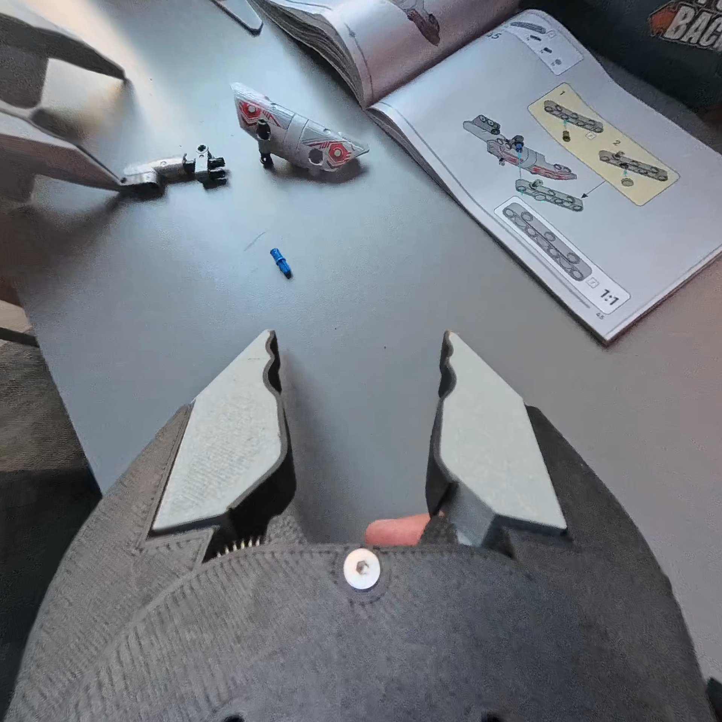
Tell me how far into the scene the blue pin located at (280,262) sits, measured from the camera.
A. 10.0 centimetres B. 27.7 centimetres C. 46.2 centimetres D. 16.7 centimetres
D

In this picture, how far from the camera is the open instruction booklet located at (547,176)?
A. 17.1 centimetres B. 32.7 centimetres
A

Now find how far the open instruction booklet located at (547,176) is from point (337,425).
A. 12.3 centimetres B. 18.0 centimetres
B

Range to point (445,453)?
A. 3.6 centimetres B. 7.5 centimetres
B

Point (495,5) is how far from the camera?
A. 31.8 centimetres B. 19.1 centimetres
B

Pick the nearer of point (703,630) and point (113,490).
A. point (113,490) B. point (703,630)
A

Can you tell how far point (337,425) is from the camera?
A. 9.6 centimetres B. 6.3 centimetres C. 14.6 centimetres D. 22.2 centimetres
C

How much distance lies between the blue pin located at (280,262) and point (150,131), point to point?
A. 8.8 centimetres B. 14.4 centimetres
B

